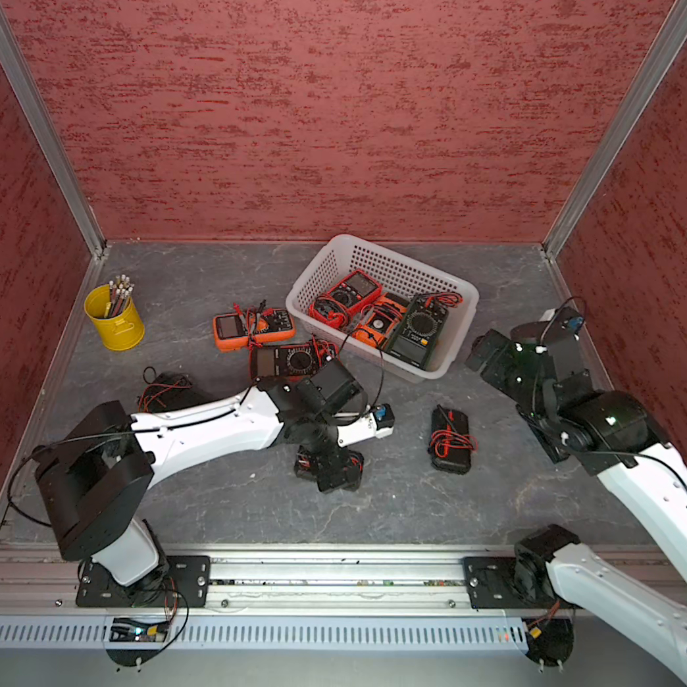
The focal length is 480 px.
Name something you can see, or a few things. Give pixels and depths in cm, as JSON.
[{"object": "pens in cup", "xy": [121, 287], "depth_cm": 91.2}]
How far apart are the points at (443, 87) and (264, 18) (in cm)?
36.9
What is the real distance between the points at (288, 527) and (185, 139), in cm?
79.7
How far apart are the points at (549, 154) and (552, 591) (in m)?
0.854
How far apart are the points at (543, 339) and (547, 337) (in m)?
0.007
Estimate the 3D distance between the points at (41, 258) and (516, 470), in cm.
104.3
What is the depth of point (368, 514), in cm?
82.7
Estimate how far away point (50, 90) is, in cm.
95.4
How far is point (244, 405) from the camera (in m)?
0.565
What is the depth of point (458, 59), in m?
0.895
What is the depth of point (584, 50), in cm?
89.3
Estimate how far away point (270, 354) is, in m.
0.992
